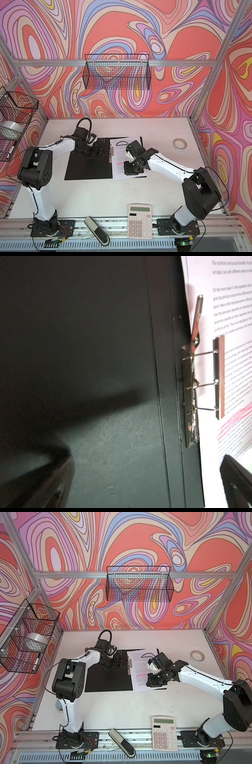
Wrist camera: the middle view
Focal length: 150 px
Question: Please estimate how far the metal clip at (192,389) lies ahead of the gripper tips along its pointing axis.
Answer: 6.1cm

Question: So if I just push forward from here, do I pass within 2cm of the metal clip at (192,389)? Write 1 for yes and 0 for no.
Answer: 0

